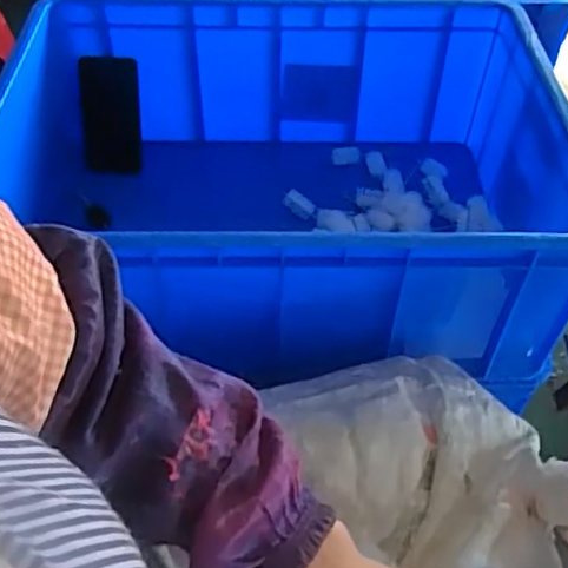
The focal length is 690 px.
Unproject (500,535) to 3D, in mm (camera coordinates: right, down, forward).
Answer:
(162, 182, 549)

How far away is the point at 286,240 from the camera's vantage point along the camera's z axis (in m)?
0.597

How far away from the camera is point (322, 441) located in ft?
1.859

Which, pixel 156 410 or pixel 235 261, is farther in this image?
pixel 235 261

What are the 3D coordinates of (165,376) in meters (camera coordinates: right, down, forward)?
(-0.066, 0.049, 0.399)

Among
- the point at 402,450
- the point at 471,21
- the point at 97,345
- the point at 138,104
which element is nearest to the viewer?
the point at 97,345

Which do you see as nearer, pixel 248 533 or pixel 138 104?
pixel 248 533

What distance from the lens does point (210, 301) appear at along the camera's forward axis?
669 millimetres

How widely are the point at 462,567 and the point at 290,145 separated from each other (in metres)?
0.649

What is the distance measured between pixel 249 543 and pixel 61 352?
141 millimetres

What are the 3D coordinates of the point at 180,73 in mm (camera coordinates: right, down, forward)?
(-147, -301, 942)

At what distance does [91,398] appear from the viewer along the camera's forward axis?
377 mm

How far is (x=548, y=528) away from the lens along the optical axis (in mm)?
532

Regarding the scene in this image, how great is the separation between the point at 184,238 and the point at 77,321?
0.764 feet

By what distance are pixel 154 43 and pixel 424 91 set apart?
38.6cm

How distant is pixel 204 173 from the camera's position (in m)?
1.032

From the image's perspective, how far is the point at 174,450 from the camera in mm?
389

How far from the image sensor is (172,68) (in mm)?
934

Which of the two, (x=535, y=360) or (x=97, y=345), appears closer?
(x=97, y=345)

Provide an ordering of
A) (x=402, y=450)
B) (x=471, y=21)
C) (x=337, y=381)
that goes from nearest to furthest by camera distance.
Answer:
(x=402, y=450) < (x=337, y=381) < (x=471, y=21)

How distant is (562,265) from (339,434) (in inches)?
9.80

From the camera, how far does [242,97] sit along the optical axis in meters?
0.966

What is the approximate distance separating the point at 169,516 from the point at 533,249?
375mm
